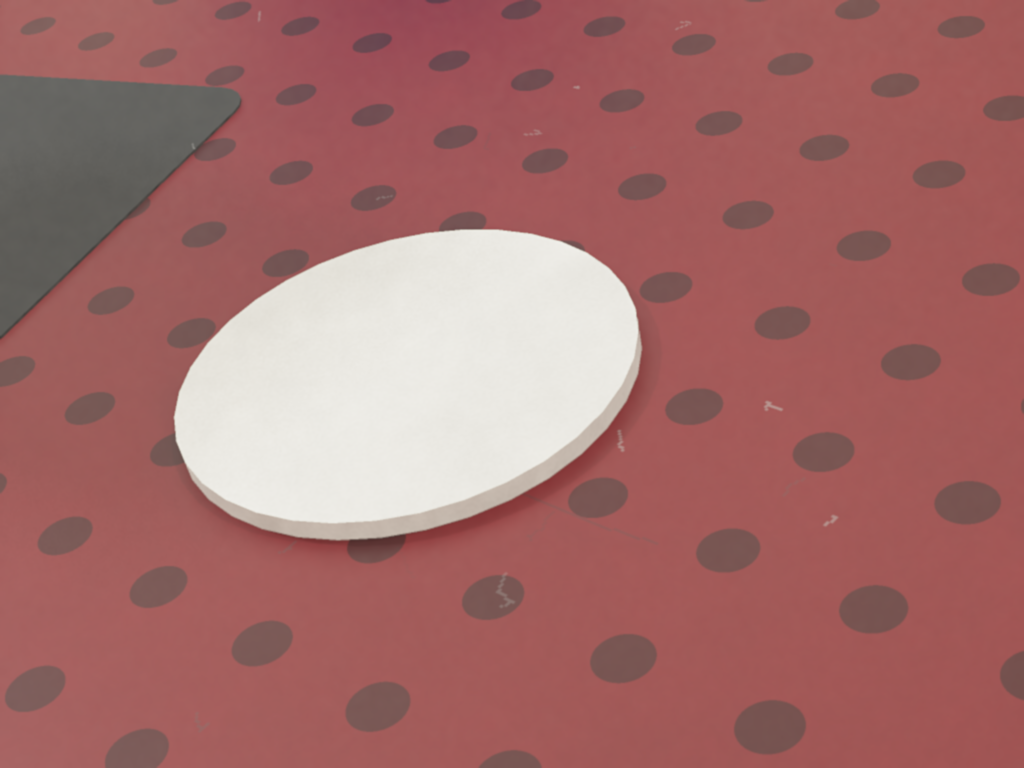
The straight-line distance between the coaster at (408, 384) and point (591, 367) is 3.5cm.
From the lens, the coaster at (408, 384) is about 35.9cm away.
The vector from point (518, 122) to point (310, 369) has a length of 10.0cm.
Point (378, 353) sits 36.9cm from the camera.
Measured point to point, point (378, 353) and point (774, 442) are 8.4cm apart.
